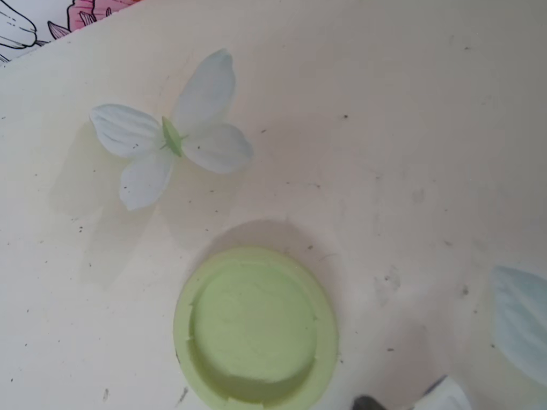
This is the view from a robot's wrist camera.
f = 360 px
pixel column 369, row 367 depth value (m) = 0.187
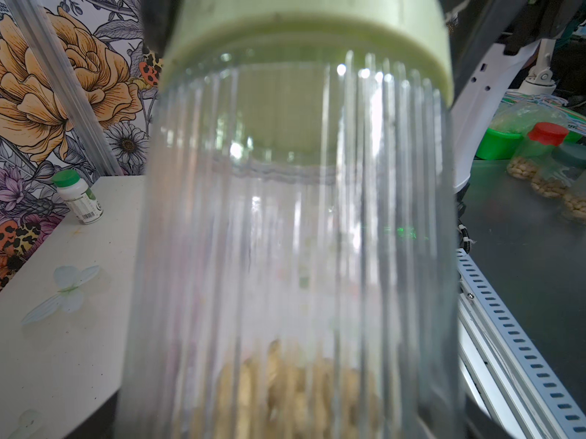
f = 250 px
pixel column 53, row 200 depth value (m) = 0.545
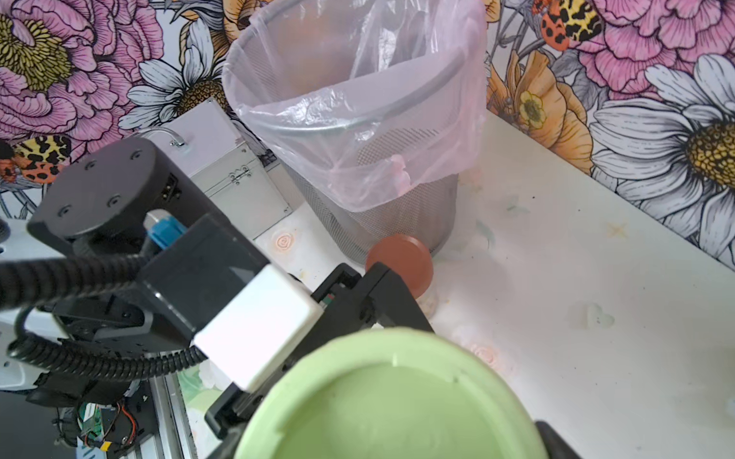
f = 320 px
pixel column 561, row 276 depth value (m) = 0.435
